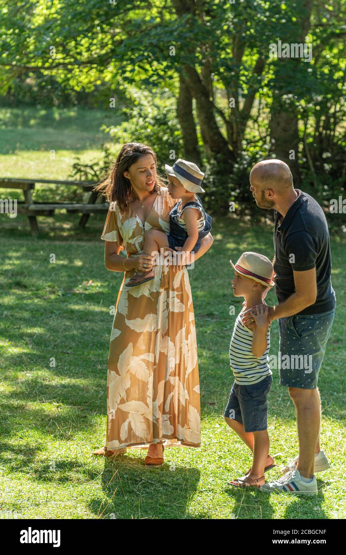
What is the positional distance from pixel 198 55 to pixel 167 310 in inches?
323

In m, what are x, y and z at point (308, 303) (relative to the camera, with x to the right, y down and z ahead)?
(0.68, 0.13, 3.02)

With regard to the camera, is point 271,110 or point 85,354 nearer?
point 85,354

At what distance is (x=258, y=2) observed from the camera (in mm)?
10578

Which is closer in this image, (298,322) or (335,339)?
(298,322)

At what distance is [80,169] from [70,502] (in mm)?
11794

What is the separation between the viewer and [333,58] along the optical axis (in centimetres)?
1327

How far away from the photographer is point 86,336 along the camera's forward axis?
240 inches

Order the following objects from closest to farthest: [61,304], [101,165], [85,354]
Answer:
[85,354], [61,304], [101,165]

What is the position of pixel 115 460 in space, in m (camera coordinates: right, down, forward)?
(-0.35, 1.11, 3.69)

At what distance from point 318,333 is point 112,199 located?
1.40 meters

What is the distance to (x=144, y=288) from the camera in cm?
356

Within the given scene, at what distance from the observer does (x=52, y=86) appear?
13547mm

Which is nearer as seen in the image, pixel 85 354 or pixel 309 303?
pixel 309 303

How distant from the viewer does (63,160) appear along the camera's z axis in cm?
1972

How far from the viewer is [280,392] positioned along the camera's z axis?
16.5 feet

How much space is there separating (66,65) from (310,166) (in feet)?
18.0

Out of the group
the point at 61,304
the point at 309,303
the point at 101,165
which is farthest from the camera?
the point at 101,165

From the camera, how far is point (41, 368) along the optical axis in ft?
17.1

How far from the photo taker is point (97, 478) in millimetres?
3465

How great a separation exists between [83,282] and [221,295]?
1830mm

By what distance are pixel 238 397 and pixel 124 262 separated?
1001mm

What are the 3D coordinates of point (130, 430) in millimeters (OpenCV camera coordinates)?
(-252, 911, 3594)
